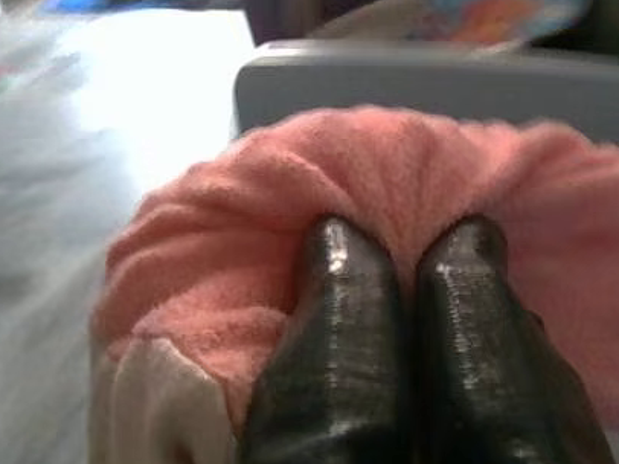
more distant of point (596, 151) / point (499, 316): Point (596, 151).
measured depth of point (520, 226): 10.7 cm.
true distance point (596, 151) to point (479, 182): 3.7 cm.
